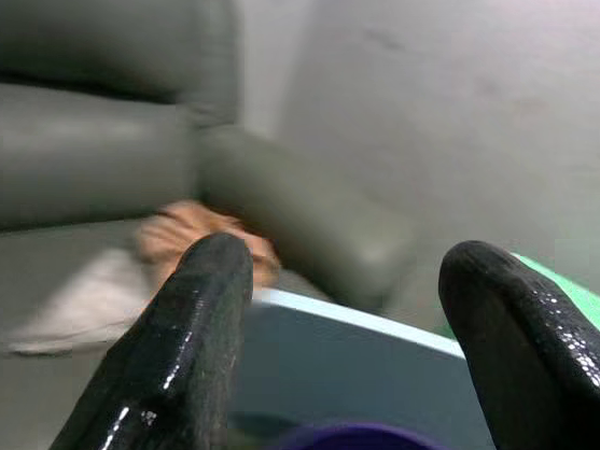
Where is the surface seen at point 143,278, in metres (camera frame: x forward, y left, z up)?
(0.757, 0.266, -0.091)

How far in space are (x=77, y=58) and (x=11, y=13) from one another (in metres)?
0.119

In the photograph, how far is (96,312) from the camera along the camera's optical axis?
2.157 feet

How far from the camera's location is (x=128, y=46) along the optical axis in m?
0.840

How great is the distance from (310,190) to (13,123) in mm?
565

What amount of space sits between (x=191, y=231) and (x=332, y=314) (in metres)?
0.455

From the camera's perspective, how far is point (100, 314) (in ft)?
2.156

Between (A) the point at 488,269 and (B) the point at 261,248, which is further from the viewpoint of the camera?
(B) the point at 261,248

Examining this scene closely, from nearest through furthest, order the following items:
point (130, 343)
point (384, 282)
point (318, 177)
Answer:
point (130, 343)
point (384, 282)
point (318, 177)

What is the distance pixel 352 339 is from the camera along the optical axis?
462mm

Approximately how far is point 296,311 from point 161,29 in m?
0.685

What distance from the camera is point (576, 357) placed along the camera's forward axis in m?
0.059

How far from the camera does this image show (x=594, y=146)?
35.73 inches

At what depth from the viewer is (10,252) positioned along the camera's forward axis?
0.790 m

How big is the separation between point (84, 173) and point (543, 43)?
1012 mm

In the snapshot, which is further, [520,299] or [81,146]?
[81,146]

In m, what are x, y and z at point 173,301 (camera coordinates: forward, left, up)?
(0.070, 0.020, -0.012)

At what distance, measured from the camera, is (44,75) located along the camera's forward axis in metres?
0.828

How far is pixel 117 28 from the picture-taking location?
0.822 m

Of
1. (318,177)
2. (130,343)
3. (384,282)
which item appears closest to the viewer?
(130,343)

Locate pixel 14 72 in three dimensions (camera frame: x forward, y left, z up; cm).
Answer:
(81.7, 52.3, 28.0)

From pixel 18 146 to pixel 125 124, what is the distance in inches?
7.38

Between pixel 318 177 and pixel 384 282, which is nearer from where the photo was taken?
pixel 384 282
